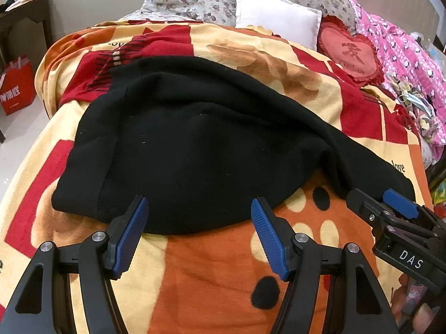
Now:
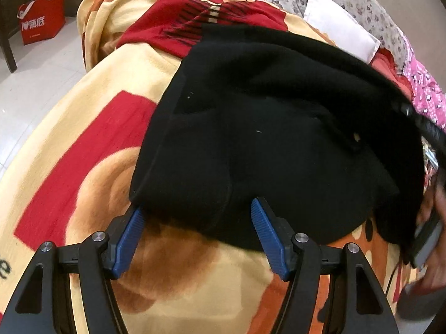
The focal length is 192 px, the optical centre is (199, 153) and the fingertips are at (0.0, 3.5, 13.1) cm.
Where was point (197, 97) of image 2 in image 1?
[88, 131]
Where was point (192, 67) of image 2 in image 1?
[90, 111]
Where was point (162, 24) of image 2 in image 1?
[85, 80]
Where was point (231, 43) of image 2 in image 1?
[130, 79]
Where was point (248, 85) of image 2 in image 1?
[142, 109]
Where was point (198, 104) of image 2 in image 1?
[90, 136]
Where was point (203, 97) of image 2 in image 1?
[93, 131]
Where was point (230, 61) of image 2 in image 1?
[119, 99]
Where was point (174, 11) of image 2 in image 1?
[90, 67]
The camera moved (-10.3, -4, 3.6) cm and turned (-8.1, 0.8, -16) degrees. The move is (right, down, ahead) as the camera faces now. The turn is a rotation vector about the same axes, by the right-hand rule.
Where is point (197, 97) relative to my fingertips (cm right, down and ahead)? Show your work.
Match in image 1: (88, 131)
Lens distortion: too large to triangulate
Estimated depth ≈ 14.2 cm
Right of the camera ≈ -0.2 cm
Down from the camera ≈ -4.3 cm
From the fingertips = (right, down, depth) - fingertips = (-0.2, -4.3, 14.2) - (0.0, 3.5, 13.1) = (-0.2, -7.8, 1.1) cm
Between the fingers? no
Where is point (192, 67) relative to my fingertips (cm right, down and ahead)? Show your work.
Match in image 1: (90, 111)
Lens distortion: too large to triangulate
Estimated depth ≈ 15.6 cm
Right of the camera ≈ -0.6 cm
Down from the camera ≈ -7.6 cm
From the fingertips = (right, down, depth) - fingertips = (-0.6, -7.6, 15.6) - (0.0, 3.5, 13.1) = (-0.6, -11.1, 2.5) cm
Between the fingers? no
